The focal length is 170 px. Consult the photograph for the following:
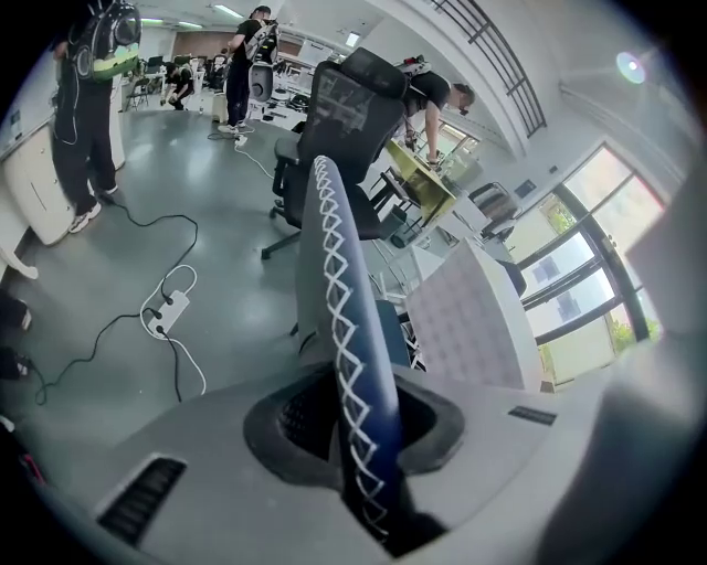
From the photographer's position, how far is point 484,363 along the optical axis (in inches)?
17.37

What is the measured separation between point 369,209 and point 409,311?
60.4 cm

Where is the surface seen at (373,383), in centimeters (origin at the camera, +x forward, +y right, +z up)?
(7.2, 1.0, -4.9)

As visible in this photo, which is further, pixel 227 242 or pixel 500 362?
pixel 227 242

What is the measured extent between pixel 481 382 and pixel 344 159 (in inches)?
46.77

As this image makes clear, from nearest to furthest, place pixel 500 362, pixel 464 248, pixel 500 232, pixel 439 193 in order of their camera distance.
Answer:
1. pixel 500 362
2. pixel 464 248
3. pixel 439 193
4. pixel 500 232

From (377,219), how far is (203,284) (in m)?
1.00

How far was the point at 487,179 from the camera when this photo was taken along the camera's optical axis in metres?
3.08

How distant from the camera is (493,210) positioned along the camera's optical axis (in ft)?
9.05

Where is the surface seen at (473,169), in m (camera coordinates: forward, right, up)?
(3.154, 3.009, 2.827)

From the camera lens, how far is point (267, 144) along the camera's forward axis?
1.61m

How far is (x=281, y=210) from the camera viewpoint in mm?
1053

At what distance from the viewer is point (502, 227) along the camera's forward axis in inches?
103.33

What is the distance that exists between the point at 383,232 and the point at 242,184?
136.0cm

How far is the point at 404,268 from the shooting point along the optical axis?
1621 millimetres

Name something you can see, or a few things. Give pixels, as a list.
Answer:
- power strip (166, 315)

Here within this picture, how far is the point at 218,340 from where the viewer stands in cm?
63.4

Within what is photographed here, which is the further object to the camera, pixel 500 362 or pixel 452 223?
pixel 452 223
